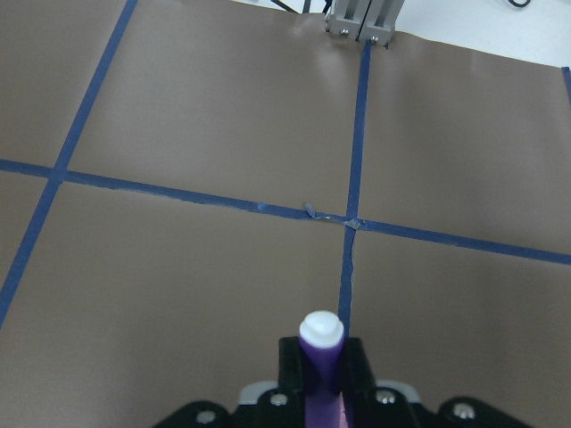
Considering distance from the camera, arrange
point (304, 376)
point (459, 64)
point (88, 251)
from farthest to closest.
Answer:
point (459, 64)
point (88, 251)
point (304, 376)

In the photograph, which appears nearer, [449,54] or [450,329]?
[450,329]

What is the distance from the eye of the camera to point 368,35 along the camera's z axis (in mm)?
430

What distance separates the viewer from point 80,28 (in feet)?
1.324

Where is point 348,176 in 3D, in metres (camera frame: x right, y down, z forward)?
(0.055, -0.036, 0.374)

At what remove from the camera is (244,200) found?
35.1cm

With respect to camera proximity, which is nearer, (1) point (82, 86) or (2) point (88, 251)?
(2) point (88, 251)

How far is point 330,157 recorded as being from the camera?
380 millimetres

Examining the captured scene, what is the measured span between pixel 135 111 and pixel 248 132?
0.103 m

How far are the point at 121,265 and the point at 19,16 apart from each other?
0.281 metres

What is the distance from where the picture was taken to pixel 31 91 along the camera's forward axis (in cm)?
36.7

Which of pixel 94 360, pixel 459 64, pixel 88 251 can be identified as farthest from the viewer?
pixel 459 64

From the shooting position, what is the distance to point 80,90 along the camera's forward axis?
37.4 centimetres

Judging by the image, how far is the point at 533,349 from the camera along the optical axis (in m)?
0.330

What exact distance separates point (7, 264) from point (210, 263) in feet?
0.483

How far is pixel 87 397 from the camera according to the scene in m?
0.276

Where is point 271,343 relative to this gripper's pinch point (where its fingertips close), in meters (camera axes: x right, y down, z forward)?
(-0.024, 0.037, 0.146)

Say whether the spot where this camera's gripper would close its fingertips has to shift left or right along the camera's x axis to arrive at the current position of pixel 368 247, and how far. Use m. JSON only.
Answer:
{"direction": "right", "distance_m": 0.055}

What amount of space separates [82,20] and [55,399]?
1.132 ft

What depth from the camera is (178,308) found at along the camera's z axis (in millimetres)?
308

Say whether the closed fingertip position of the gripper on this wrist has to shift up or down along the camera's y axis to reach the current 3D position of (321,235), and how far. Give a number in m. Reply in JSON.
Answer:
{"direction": "up", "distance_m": 0.041}

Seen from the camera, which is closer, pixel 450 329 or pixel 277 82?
pixel 450 329

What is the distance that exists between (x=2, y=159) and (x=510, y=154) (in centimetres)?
46.0

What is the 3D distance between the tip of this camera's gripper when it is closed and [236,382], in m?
0.153

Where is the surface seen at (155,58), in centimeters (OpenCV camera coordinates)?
(-12.8, -15.2, 40.0)

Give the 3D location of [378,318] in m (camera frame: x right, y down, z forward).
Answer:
(0.071, 0.081, 0.324)
